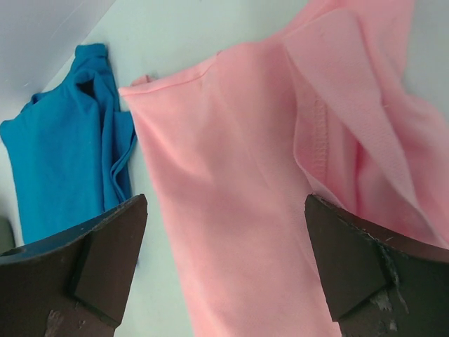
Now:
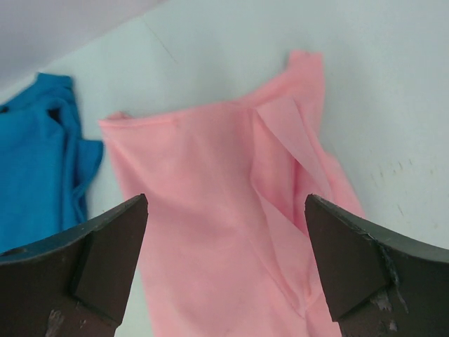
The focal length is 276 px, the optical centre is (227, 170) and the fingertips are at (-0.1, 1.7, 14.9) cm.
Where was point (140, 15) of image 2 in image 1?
out of view
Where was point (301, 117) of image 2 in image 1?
[363, 41]
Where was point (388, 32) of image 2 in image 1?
out of view
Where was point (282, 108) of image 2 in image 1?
[326, 32]
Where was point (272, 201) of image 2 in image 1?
[320, 177]
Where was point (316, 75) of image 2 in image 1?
out of view
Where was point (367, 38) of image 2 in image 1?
out of view
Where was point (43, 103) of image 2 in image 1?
[72, 77]
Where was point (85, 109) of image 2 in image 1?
[120, 77]
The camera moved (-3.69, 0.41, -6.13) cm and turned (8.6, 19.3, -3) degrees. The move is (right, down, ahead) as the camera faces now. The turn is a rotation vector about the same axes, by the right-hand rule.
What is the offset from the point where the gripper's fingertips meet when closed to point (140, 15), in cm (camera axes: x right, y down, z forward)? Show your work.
Same point in image 1: out of view, so can't triangulate
Depth: about 29.0 cm
Right of the camera: about -9.3 cm
Down from the camera: about -16.5 cm
From the fingertips = (right, down, depth) - fingertips = (-9.3, -16.5, 29.0) - (-0.1, 1.7, 14.9) = (-9.2, -18.2, 14.1) cm
Would the fingertips close on that exact spot? no
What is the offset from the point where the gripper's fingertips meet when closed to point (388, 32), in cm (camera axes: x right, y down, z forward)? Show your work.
Same point in image 1: out of view, so can't triangulate
Depth: about 22.0 cm
Right of the camera: about 13.0 cm
Down from the camera: about -11.2 cm
From the fingertips = (right, down, depth) - fingertips = (13.0, -11.2, 22.0) - (-0.1, 1.7, 14.9) = (13.1, -12.9, 7.1) cm
Would the fingertips close on that exact spot? no
